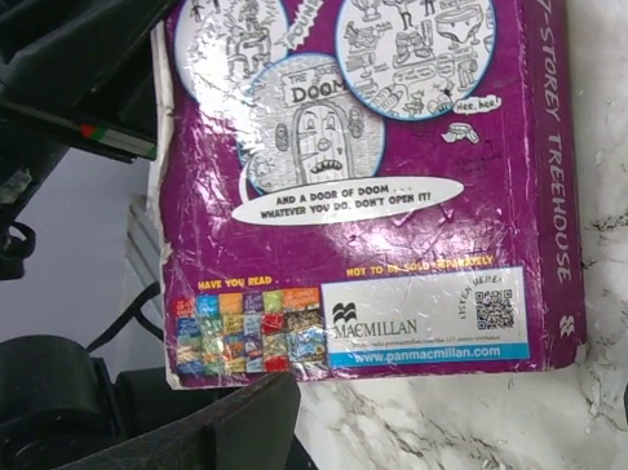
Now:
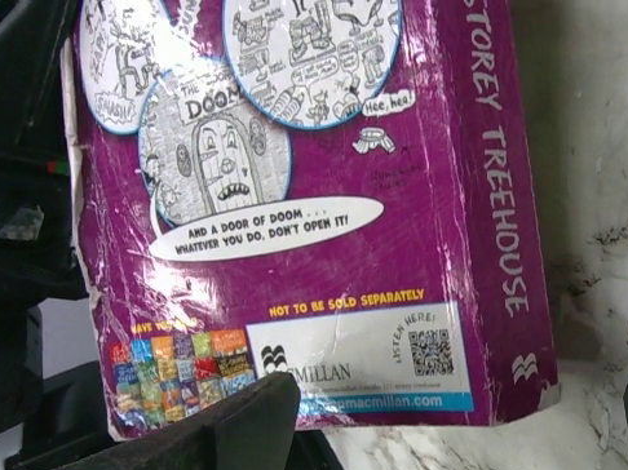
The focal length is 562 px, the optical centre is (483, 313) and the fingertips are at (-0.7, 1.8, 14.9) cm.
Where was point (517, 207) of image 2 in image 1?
[566, 197]
